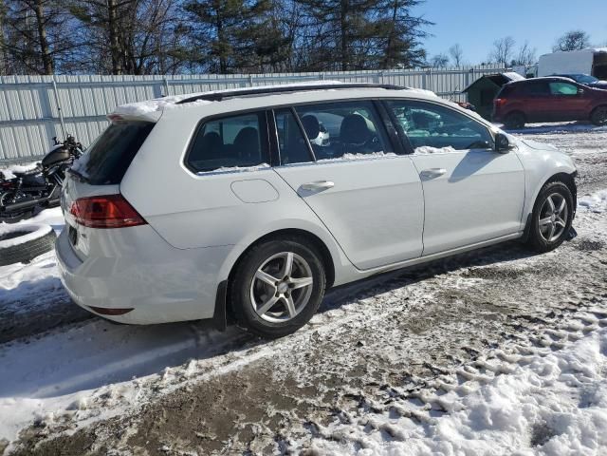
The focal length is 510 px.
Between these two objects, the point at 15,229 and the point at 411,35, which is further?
the point at 411,35

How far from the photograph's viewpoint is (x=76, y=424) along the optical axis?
287 centimetres

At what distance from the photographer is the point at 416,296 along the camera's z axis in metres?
4.26

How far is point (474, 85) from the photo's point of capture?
21531 millimetres

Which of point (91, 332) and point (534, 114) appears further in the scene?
point (534, 114)

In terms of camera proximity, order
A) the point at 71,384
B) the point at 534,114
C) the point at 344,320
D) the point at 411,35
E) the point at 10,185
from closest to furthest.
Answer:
the point at 71,384, the point at 344,320, the point at 10,185, the point at 534,114, the point at 411,35

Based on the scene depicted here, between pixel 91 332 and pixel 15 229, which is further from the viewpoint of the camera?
pixel 15 229

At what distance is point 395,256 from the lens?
4.07m

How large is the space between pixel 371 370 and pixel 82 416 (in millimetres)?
1716

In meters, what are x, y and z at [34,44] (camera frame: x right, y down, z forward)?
(-12.63, -8.62, 24.11)

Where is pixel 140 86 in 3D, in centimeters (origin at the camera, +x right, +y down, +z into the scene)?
(-473, -409, 1491)

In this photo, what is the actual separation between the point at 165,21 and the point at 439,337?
27.4 metres

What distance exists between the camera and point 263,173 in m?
3.48

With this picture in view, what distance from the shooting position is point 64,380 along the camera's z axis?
329 cm

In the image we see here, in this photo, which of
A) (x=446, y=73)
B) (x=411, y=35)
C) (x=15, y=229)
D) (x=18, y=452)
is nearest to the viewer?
(x=18, y=452)

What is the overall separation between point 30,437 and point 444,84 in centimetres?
2257

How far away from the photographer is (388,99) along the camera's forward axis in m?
4.19

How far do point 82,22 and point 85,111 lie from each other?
12270 mm

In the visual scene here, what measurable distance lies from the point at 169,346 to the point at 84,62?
86.8 feet

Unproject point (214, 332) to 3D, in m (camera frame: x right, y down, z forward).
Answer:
(-0.66, 0.78, 3.81)

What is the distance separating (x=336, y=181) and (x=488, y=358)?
1551 millimetres

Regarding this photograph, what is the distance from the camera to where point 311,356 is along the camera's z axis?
3426mm

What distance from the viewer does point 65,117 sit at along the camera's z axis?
1384 centimetres
